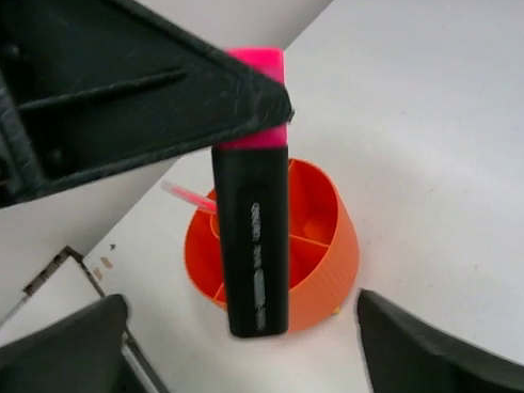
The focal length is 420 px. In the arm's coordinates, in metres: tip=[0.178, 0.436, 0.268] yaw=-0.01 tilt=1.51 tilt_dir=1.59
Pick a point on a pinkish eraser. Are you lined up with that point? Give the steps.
Pinkish eraser: at (267, 60)
Going straight down, the gripper lands at: (266, 325)
Offset right in the image ≈ 0.032 m
Offset up in the image ≈ 0.059 m
Image right, in the arm's axes = (cos(yaw), sin(yaw)) = (cos(-0.01), sin(-0.01)) = (1.000, -0.010)
Image up, in the arm's axes = (-sin(yaw), cos(yaw)) = (0.010, 1.000)
Move = offset right * image right + offset up * image up = 0.032 * (1.000, -0.010) + 0.059 * (0.010, 1.000) = (0.033, 0.059) m
New position = tip + move = (0.178, 0.436) + (0.033, 0.059) = (0.211, 0.495) m
Distance to move = sqrt(0.033^2 + 0.059^2) = 0.068 m
Lined up (within 0.02 m)? 0.068 >= 0.02, so no
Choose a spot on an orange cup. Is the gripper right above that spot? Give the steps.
Orange cup: at (323, 277)
Going straight down, the gripper lands at: (266, 325)
Offset right in the image ≈ -0.011 m, ignoring height (the point only appears right of the landing spot because of the viewpoint)
Offset up in the image ≈ 0.100 m
Image right, in the arm's axes = (cos(yaw), sin(yaw)) = (cos(-0.01), sin(-0.01)) = (1.000, -0.010)
Image up, in the arm's axes = (-sin(yaw), cos(yaw)) = (0.010, 1.000)
Move = offset right * image right + offset up * image up = -0.011 * (1.000, -0.010) + 0.100 * (0.010, 1.000) = (-0.010, 0.100) m
New position = tip + move = (0.178, 0.436) + (-0.010, 0.100) = (0.168, 0.536) m
Distance to move = sqrt((-0.010)^2 + 0.100^2) = 0.100 m
Lined up (within 0.02 m)? 0.100 >= 0.02, so no
